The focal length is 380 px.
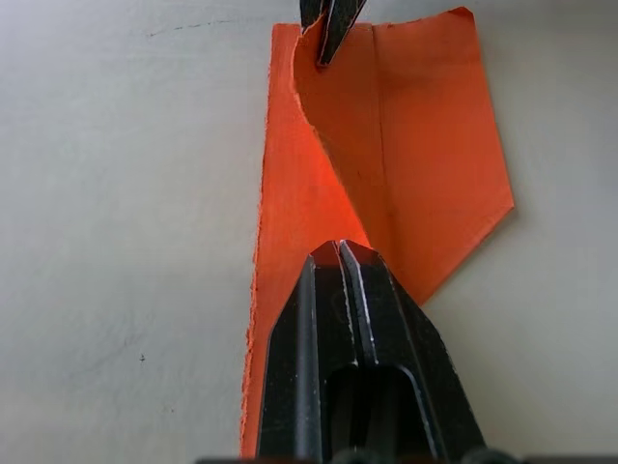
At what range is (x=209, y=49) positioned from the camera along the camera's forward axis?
140mm

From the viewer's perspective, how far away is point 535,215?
0.11 m

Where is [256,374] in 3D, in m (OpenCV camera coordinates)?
(-0.013, 0.034, 0.090)

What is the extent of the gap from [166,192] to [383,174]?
6.6 centimetres

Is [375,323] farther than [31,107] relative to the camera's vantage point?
No

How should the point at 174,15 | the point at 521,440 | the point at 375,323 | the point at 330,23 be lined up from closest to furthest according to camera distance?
the point at 375,323 → the point at 521,440 → the point at 330,23 → the point at 174,15

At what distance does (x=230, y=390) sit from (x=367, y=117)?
0.292 ft

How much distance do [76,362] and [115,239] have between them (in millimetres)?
34

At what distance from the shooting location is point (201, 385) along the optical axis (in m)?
0.09

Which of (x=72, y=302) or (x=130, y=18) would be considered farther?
(x=130, y=18)

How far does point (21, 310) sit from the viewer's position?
10.3 centimetres

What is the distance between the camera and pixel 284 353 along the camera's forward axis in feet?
0.20

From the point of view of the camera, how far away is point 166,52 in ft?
0.46

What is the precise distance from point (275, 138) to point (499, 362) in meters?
0.09

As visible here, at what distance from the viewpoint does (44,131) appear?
0.13 metres

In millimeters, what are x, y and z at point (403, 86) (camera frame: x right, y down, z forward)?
(32, -49, 129)

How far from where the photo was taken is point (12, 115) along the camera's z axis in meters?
0.13

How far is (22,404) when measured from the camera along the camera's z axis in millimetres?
92

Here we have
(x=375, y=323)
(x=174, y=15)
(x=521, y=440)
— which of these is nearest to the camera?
(x=375, y=323)

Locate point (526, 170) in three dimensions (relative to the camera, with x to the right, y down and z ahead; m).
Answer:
(0.066, -0.018, 0.114)

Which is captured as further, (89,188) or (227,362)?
(89,188)

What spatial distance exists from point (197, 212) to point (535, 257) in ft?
0.31

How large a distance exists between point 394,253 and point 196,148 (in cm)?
7.0
